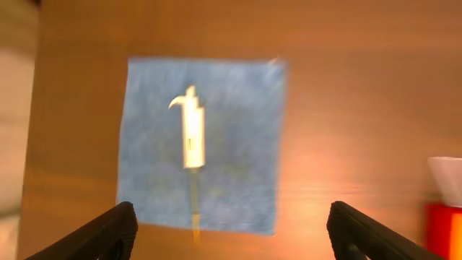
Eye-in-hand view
Is the tool tip left of the pipette @ 192,136?
=> No.
How long is a straight line from the fingertips to the cloth @ 238,144?
=> Approximately 12.9 inches.
Report the distance the pipette @ 192,136 lies ahead of the fingertips along the gripper's heading.
=> Approximately 11.7 inches.
